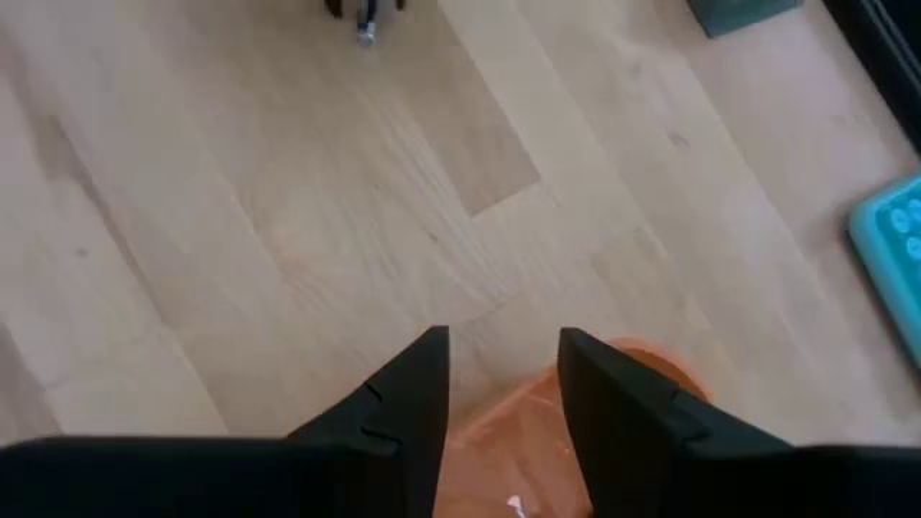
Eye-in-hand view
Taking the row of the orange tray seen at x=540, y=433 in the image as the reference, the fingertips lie above it.
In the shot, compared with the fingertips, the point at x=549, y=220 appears higher.
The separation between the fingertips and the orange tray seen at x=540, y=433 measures 0.134 m.
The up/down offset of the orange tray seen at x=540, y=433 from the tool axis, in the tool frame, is 0.100 m down.
